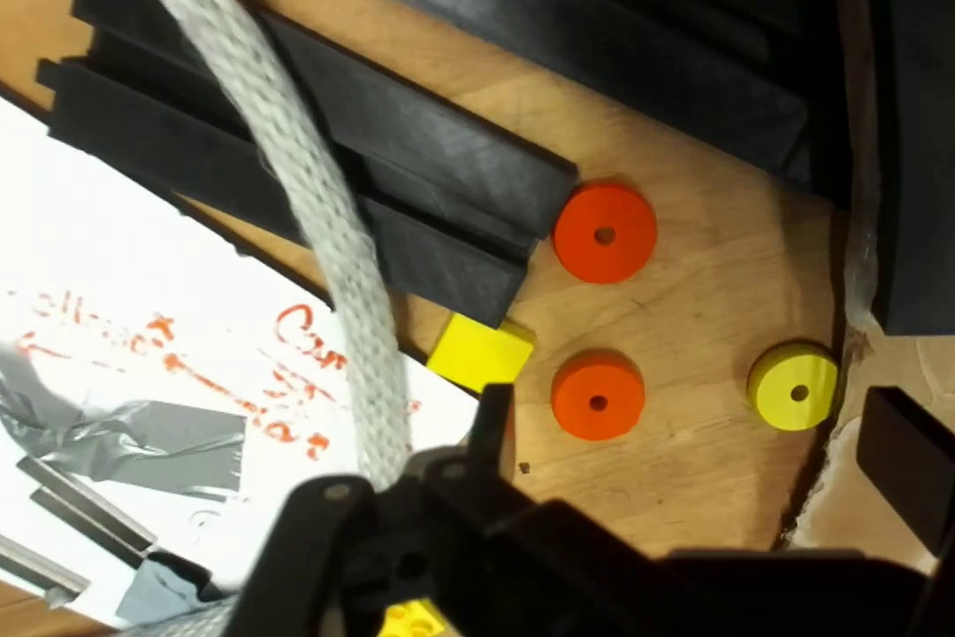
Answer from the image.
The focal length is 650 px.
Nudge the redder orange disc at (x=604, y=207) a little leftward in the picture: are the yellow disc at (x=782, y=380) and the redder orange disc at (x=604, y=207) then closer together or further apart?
further apart
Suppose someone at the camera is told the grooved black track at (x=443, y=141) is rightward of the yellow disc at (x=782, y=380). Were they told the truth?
no
